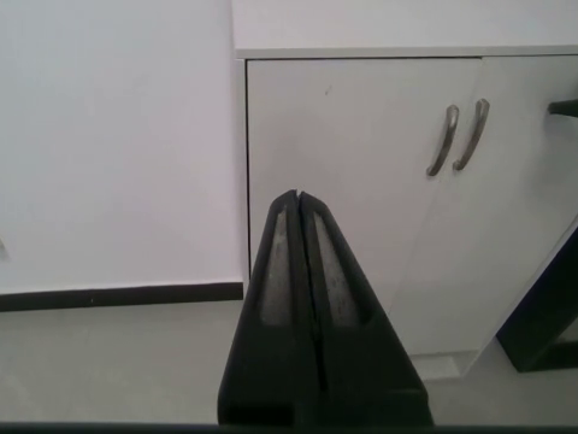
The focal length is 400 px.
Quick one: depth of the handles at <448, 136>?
approx. 41 centimeters
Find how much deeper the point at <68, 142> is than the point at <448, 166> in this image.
approx. 18 centimeters
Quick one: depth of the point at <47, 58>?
approx. 55 centimeters
